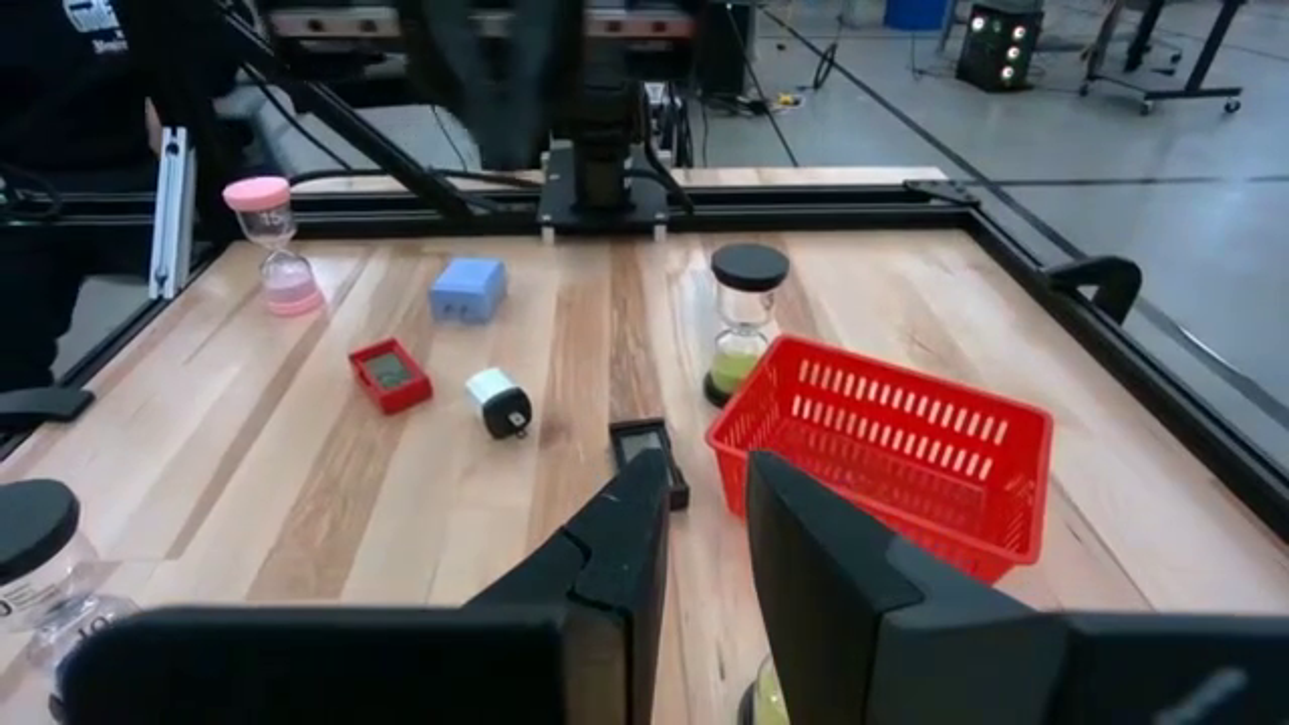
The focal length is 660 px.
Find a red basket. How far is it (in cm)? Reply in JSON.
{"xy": [929, 450], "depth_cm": 38.3}
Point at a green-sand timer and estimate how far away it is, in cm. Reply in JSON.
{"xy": [750, 264], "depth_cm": 38.6}
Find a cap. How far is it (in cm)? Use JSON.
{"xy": [37, 502], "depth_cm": 23.6}
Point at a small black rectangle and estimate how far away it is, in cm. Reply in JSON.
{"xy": [629, 429], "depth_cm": 39.7}
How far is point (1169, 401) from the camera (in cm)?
41.9
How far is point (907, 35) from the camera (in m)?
5.29
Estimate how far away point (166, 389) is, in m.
0.45
